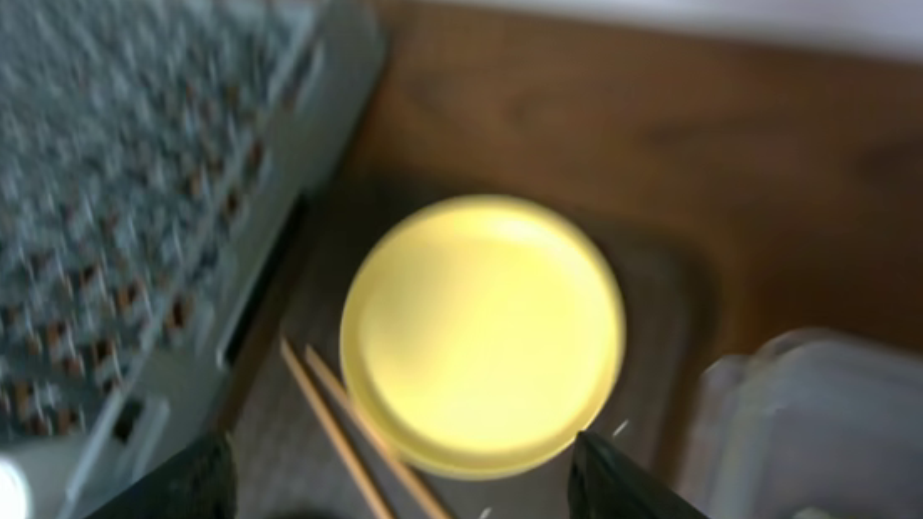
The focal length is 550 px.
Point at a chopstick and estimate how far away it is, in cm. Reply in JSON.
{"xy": [384, 514], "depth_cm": 35.4}
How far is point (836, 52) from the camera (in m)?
0.382
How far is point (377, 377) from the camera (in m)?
0.386
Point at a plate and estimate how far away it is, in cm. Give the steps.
Pixel: (484, 317)
Endpoints: (382, 434), (582, 234)
Span in the image = √((582 - 382)² + (434 - 234)²) = 283 px
Actual span ≈ 18.9 cm
Distance = focal length · actual span / span in the image = 550 · 18.9 / 283 = 36.7 cm
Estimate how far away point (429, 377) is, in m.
0.377
